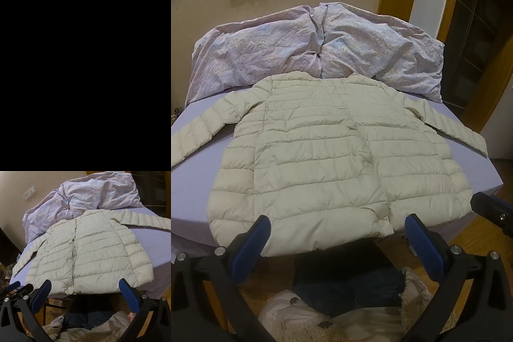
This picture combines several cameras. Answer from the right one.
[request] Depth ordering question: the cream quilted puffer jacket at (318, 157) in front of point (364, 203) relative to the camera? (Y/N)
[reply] N
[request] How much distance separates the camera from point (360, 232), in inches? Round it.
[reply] 8 inches
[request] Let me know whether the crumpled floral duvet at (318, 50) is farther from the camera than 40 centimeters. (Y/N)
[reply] Y
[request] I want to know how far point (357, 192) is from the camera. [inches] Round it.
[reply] 9 inches
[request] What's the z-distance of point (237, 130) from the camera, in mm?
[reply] 292 millimeters
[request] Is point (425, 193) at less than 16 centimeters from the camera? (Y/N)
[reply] N
